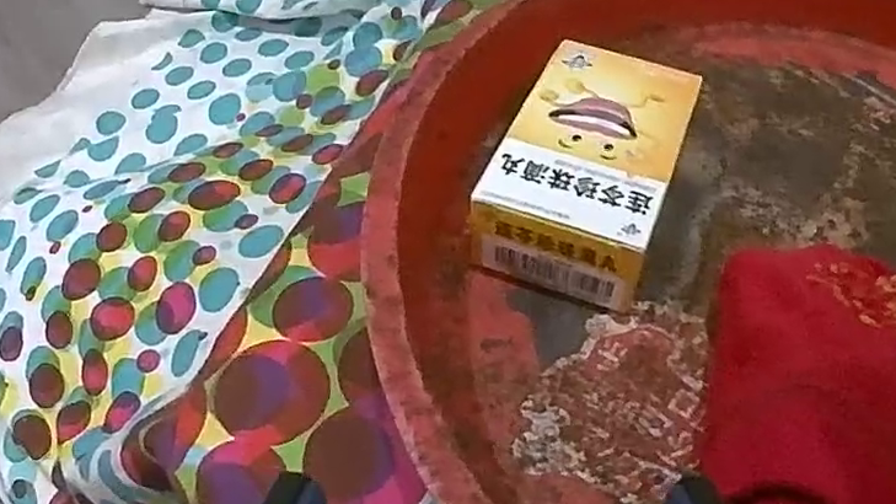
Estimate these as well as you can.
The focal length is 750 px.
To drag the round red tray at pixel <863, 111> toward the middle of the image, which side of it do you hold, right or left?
left
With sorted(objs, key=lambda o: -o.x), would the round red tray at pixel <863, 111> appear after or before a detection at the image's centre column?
before
